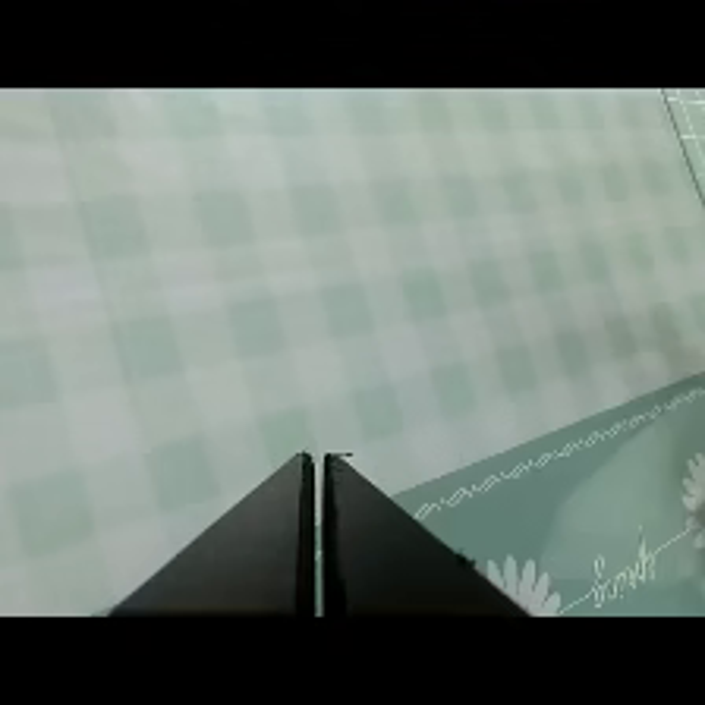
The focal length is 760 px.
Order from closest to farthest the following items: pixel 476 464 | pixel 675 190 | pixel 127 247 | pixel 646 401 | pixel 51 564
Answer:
pixel 51 564
pixel 127 247
pixel 476 464
pixel 646 401
pixel 675 190

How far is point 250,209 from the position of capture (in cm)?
52.7

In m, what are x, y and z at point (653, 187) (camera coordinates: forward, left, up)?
(0.828, -0.356, 0.195)

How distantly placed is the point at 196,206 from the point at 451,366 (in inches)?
9.12

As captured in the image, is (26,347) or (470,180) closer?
(26,347)

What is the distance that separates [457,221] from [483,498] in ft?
0.765

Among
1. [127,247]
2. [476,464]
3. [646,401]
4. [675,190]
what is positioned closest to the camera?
[127,247]

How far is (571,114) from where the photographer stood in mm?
777

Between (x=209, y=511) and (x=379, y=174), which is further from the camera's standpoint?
(x=379, y=174)

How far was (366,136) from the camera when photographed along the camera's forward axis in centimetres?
60.8

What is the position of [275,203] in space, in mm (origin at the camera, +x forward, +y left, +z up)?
(541, 38, 116)

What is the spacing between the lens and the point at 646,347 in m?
0.744

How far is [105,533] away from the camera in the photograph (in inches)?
16.46

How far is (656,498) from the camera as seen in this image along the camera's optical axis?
2.263 ft

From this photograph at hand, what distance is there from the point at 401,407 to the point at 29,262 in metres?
0.271

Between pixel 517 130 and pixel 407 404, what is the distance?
32.3 centimetres

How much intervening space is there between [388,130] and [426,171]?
0.153ft

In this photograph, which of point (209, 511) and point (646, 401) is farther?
point (646, 401)

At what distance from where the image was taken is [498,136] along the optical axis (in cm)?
70.2

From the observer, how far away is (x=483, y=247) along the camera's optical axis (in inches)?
25.65

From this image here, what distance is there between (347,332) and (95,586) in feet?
0.800

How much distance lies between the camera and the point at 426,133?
648 millimetres

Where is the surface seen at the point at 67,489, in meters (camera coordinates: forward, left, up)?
(0.413, 0.142, -0.068)
